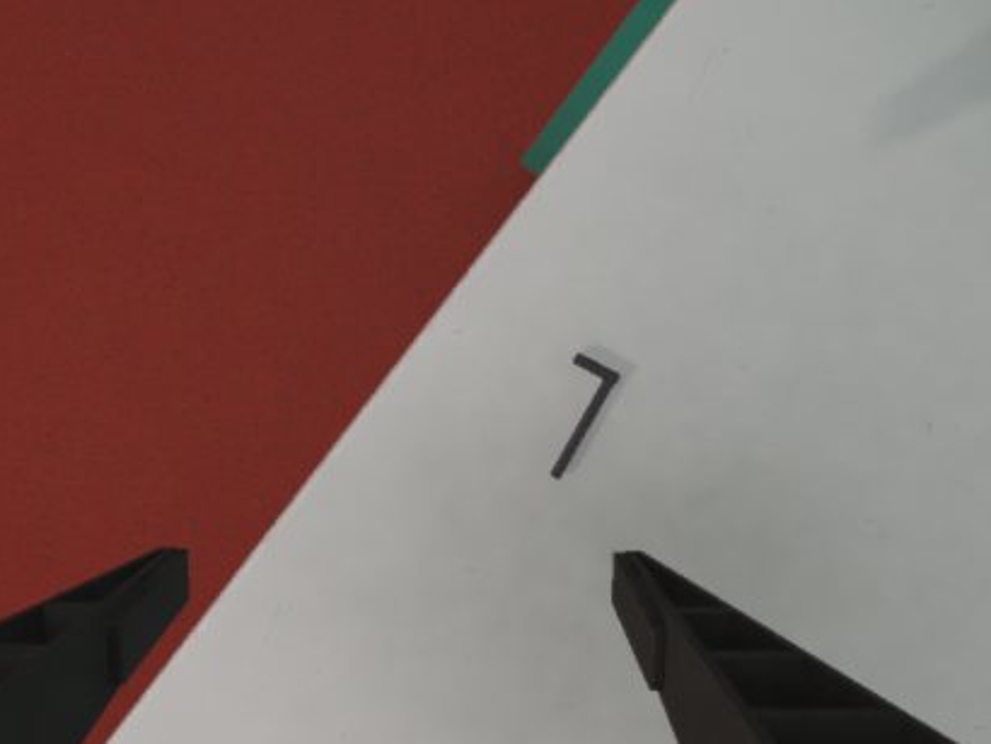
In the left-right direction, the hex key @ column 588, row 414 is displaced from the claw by 5.2 centimeters right.
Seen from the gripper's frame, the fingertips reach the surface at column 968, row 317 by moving 17.1 centimeters right, 4.0 centimeters up and 8.9 centimeters forward.
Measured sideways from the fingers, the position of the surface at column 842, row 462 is 13.5 centimeters right.
